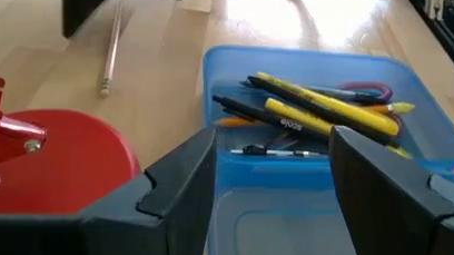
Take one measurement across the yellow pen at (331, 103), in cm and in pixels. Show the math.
True span ≈ 14.1 cm
Endpoints: (257, 73), (398, 130)
Span in the image = sqrt((398 - 257)^2 + (130 - 73)^2) = 152 px
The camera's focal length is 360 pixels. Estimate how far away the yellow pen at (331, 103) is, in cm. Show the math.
Depth = focal length * true span / span in the image = 360 * 14.1 / 152 = 33.4 cm
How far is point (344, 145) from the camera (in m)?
0.092
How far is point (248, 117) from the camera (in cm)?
33.1
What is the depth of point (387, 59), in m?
0.381
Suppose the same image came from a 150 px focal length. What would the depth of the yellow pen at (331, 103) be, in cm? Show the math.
Depth = focal length * true span / span in the image = 150 * 14.1 / 152 = 13.9 cm
